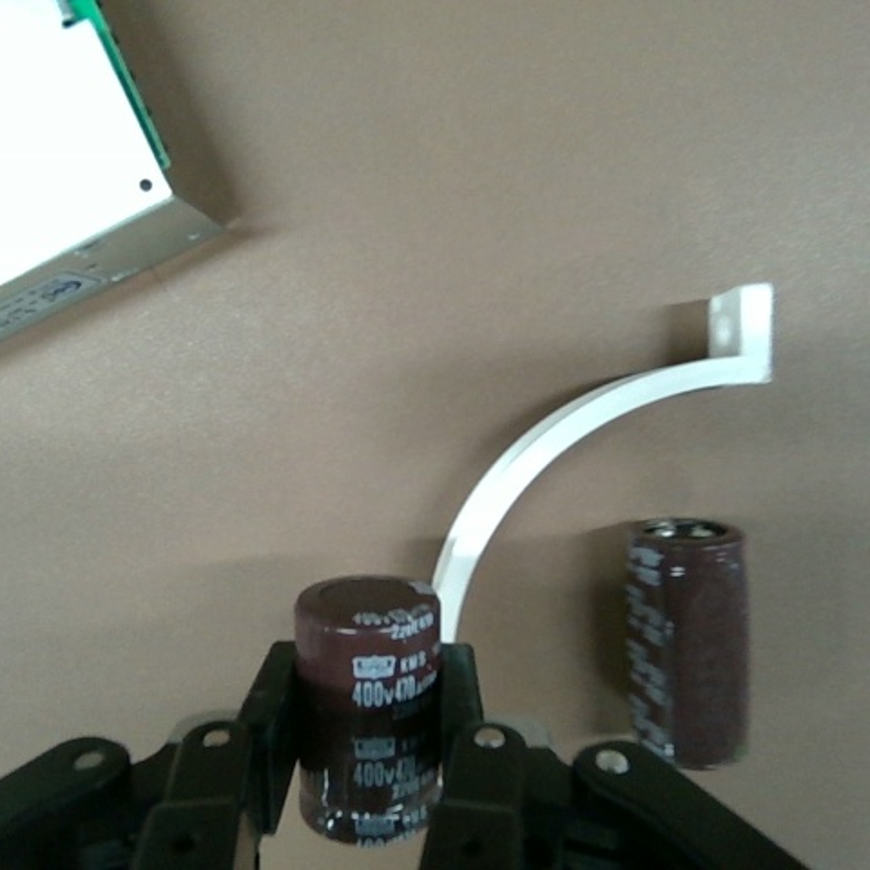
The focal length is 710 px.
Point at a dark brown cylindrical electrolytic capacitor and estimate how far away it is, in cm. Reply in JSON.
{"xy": [687, 642], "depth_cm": 18.0}
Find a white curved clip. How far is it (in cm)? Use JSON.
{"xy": [740, 316], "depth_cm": 17.5}
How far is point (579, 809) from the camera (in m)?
0.106
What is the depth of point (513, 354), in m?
0.201
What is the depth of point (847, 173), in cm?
19.2
